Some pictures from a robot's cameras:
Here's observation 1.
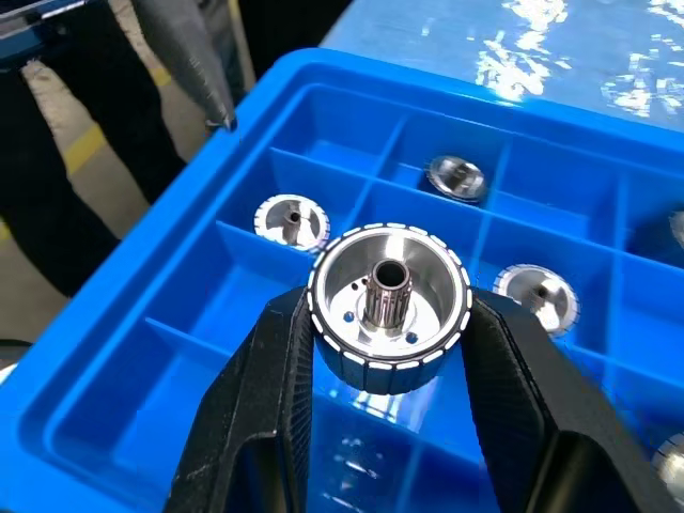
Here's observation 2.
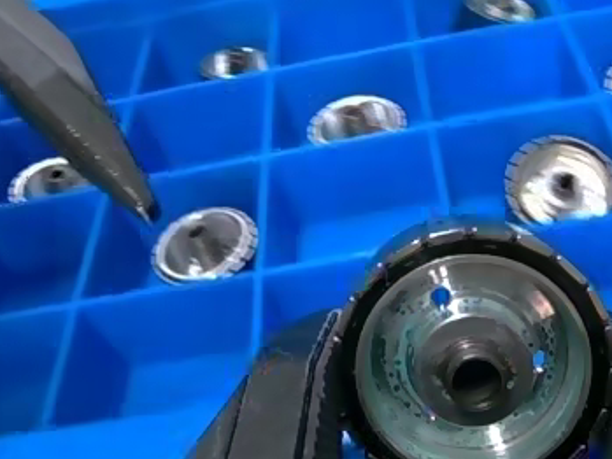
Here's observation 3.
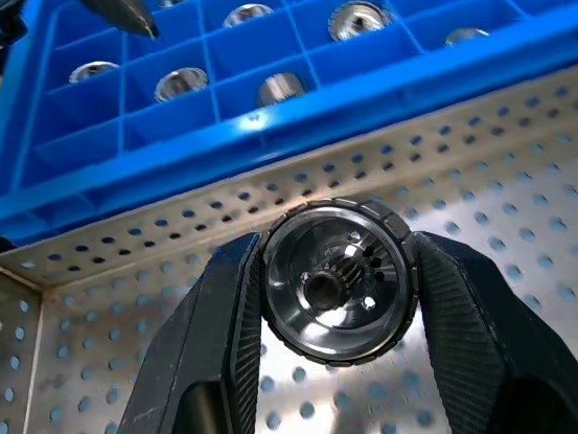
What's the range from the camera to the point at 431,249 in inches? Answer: 3.3 inches
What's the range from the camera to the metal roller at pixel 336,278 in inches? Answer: 3.5 inches
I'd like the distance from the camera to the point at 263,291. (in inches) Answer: 3.7 inches
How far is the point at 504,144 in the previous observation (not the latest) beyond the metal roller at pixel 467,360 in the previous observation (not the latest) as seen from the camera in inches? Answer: 5.4 inches
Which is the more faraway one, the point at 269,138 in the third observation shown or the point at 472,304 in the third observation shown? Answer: the point at 269,138 in the third observation shown
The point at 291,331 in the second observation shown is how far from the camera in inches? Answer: 3.5 inches
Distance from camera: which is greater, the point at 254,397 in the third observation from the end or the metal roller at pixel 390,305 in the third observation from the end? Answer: the metal roller at pixel 390,305 in the third observation from the end
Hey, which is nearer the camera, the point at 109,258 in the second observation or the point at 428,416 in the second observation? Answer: the point at 428,416 in the second observation
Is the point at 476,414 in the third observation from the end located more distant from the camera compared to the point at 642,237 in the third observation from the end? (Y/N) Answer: N
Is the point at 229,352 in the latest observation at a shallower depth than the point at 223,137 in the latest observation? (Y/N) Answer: Y
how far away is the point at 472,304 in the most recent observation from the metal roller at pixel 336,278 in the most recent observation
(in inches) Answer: 1.2 inches
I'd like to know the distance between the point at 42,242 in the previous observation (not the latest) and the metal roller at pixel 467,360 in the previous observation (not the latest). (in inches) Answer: 7.9 inches
